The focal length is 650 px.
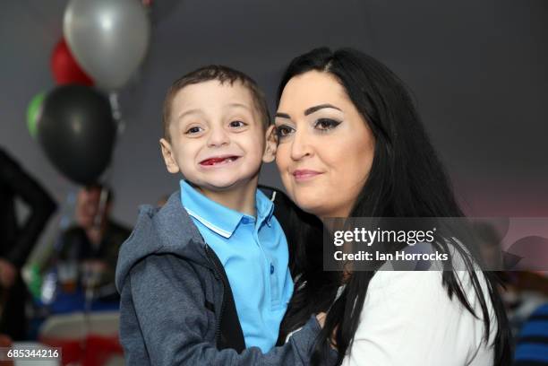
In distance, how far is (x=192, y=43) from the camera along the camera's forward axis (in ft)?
11.9

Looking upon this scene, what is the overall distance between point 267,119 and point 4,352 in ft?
2.90

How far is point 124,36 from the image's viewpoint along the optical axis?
304 cm

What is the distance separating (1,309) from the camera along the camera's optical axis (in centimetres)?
294

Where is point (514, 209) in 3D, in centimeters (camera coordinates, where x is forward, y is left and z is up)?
(372, -138, -15)

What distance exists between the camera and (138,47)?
314 cm

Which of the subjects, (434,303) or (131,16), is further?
(131,16)

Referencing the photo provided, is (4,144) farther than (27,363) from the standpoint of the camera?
Yes

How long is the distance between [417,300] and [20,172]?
2217 millimetres

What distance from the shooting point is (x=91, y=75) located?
10.5 feet

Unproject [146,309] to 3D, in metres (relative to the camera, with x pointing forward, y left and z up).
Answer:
(1.02, 0.20, -0.20)

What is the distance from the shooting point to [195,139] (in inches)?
46.8

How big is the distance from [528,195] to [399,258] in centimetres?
297

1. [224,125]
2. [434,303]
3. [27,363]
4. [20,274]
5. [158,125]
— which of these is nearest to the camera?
[434,303]

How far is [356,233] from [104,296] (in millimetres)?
2616

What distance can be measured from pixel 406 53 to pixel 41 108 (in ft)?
6.51

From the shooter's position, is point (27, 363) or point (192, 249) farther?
point (27, 363)

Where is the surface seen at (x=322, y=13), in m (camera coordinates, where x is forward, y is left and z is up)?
(3.37, -0.25, 0.88)

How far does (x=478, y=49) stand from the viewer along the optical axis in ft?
12.4

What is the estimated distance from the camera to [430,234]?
1076 mm

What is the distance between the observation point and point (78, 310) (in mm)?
3457

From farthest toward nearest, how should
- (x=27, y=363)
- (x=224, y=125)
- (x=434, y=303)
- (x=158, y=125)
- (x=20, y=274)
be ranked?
(x=158, y=125)
(x=20, y=274)
(x=27, y=363)
(x=224, y=125)
(x=434, y=303)

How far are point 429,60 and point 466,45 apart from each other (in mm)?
303
